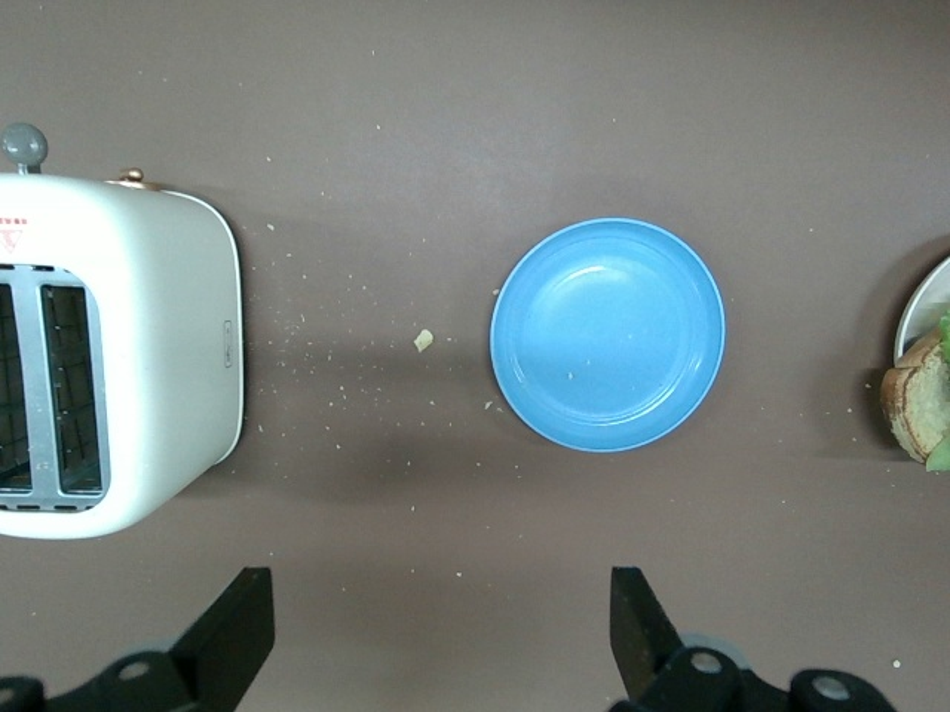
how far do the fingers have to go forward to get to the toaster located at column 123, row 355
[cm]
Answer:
Approx. 17.4 centimeters.
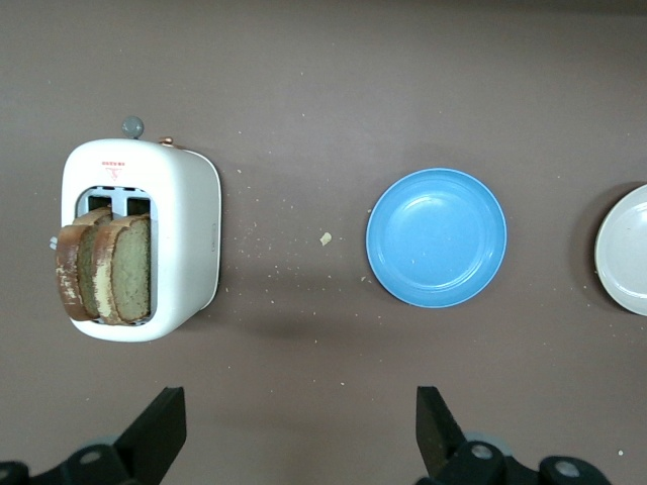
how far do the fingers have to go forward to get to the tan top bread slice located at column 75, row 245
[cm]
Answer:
Approx. 19.7 centimeters.
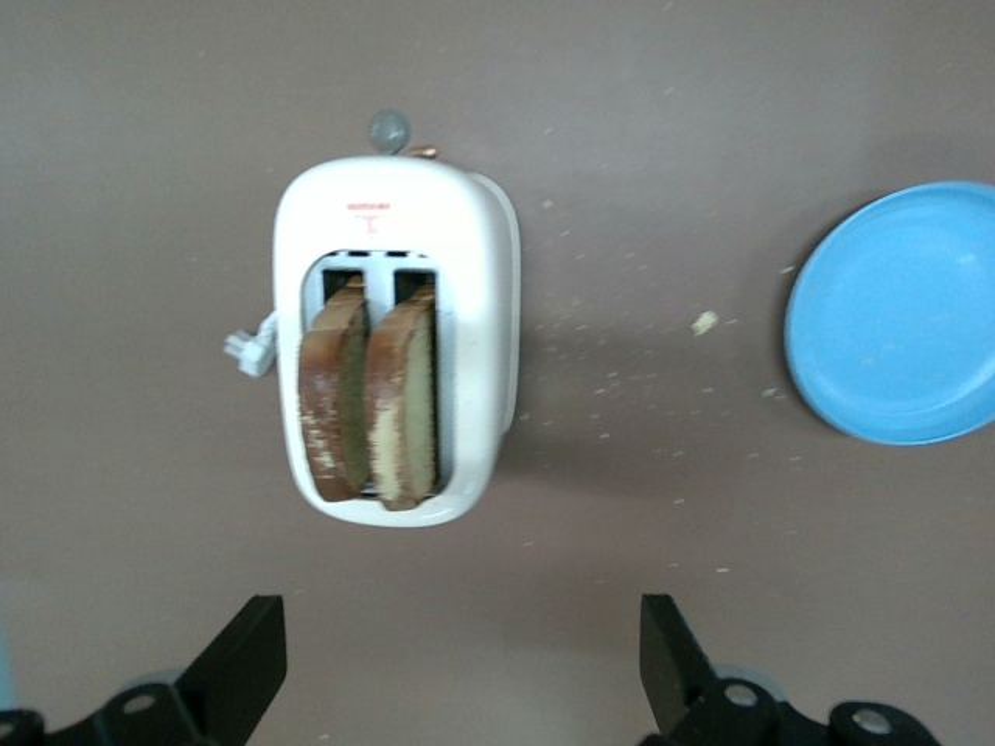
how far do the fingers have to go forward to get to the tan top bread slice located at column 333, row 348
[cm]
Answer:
Approx. 13.6 centimeters.
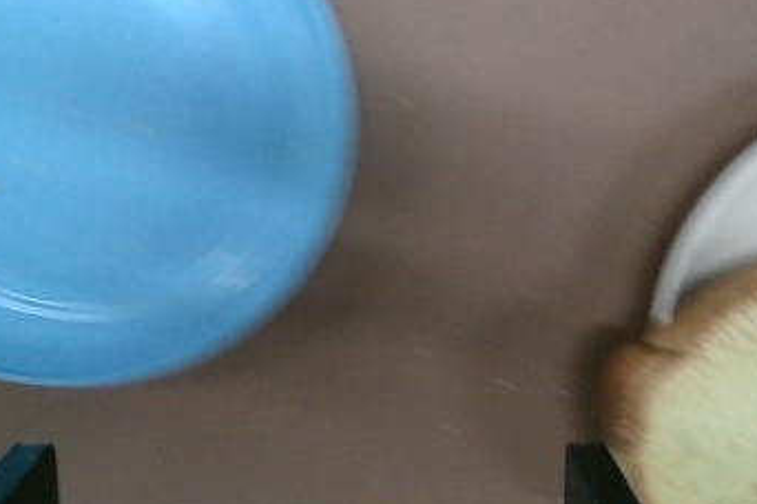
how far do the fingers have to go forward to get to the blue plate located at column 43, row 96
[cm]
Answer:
Approx. 15.1 centimeters.
